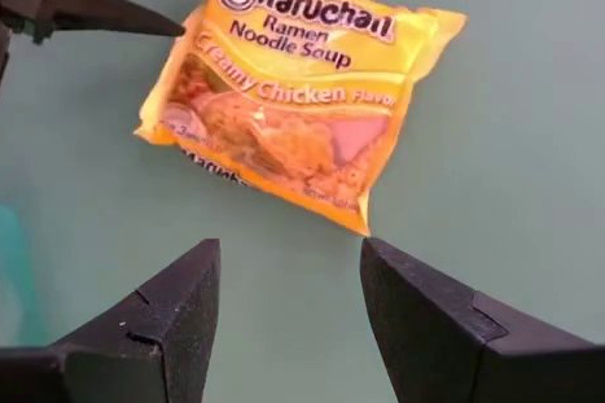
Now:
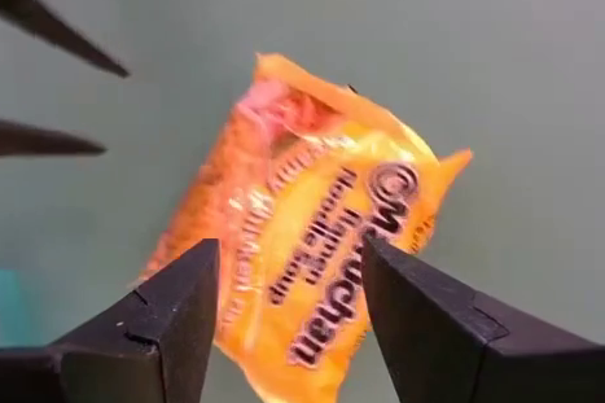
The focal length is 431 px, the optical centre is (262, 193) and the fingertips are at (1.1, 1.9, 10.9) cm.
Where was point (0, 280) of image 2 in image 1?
[3, 216]
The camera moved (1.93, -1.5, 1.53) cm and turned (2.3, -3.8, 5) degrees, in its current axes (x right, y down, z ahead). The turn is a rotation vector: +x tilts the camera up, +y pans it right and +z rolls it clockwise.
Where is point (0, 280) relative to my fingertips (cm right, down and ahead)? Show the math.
Same point in image 1: (3, 216)
Lens distortion: small
With the camera's turn undone = (3, 216) rotated by (-2.3, 3.8, -5) degrees = (43, 253)
Parallax in x = 43 - 0 = 43 px
Pixels from centre = 43 - 262 = -219 px
Depth = (focal length · move right - pixels from centre · move ahead) / parallax = (431 · 1.93 - (-219) · 1.53) / 43 = (831.83 - (-335.07)) / 43 = 1166.9 / 43 = 27.1 cm
Right of the camera ≈ -16.6 cm
Down from the camera ≈ 5.5 cm
From the fingertips = (right, down, depth) - fingertips = (-16.6, 5.5, 27.1) - (1.1, 1.9, 10.9) = (-17.7, 3.6, 16.2) cm
Is that point where the fingertips would close? no
